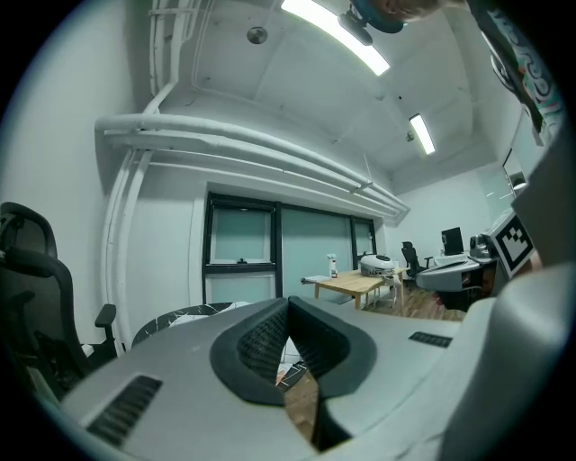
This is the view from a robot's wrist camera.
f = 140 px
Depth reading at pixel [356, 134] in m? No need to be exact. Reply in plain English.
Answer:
I'd say 2.1 metres.
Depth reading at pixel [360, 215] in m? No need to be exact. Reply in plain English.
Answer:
I'd say 2.6 metres.
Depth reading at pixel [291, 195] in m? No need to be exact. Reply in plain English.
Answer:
I'd say 1.6 metres.
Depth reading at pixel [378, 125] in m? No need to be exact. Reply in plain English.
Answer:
I'd say 1.8 metres.
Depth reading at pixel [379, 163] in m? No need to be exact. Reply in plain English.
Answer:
I'd say 2.9 metres.
